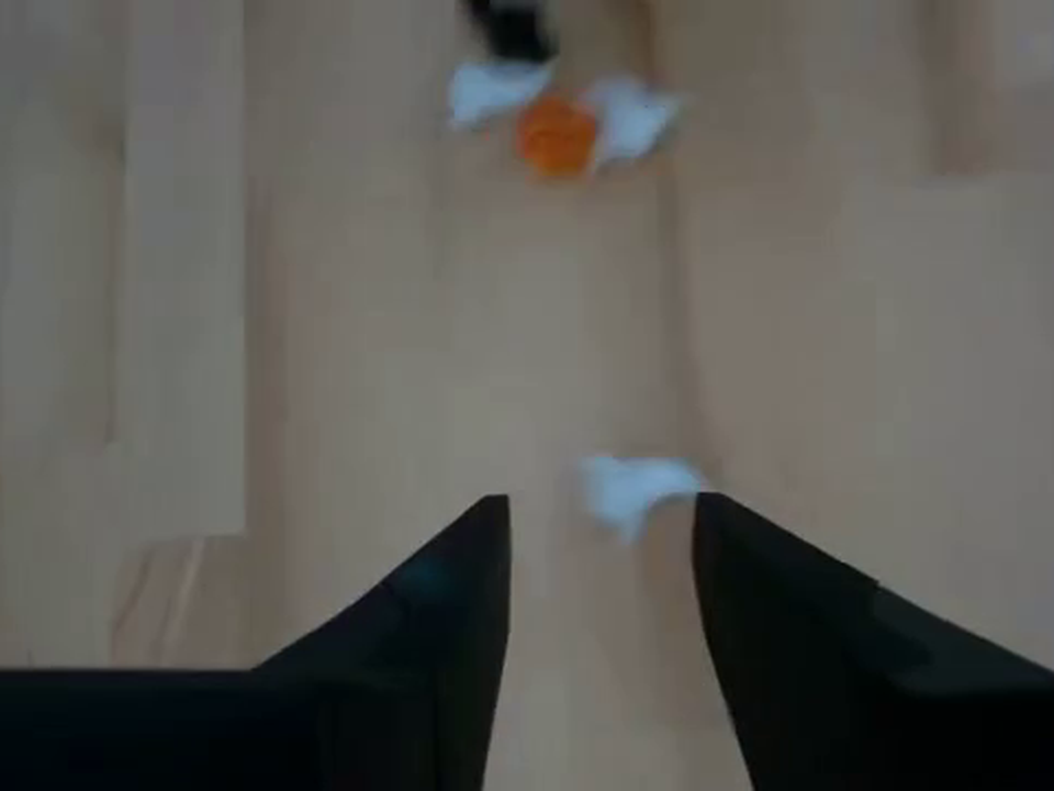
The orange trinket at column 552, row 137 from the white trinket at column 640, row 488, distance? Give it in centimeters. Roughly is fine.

11

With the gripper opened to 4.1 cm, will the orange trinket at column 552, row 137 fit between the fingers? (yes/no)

Yes.

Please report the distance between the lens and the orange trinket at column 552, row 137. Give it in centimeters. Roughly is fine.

22

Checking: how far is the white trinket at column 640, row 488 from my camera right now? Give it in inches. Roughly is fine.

7

